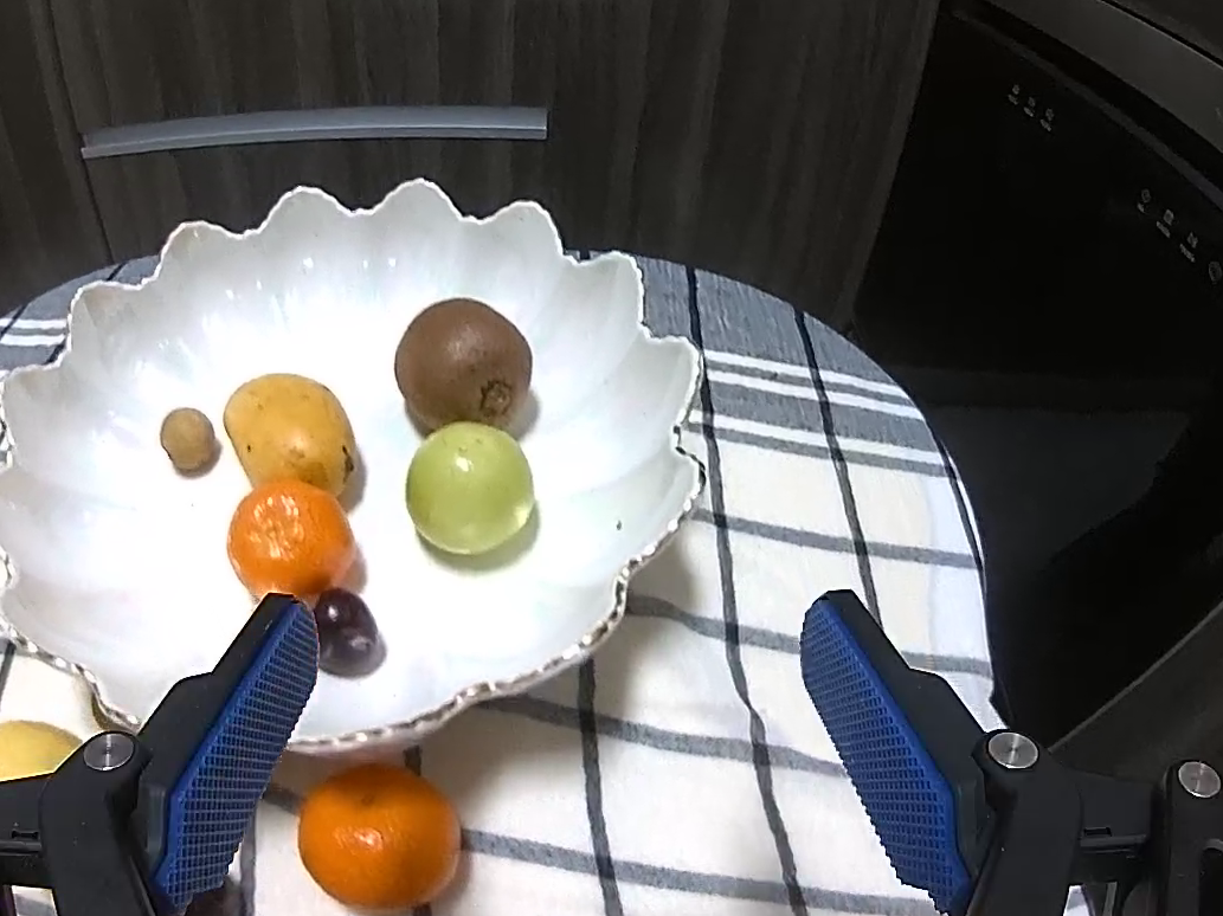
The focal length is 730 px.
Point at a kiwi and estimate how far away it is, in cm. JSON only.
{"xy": [462, 366], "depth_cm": 29.1}
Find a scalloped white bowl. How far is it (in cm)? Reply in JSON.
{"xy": [134, 310], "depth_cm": 31.1}
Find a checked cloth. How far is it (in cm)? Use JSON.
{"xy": [667, 890], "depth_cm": 19.0}
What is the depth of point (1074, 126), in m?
0.43
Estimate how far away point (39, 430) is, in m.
0.26
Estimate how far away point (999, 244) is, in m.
0.56
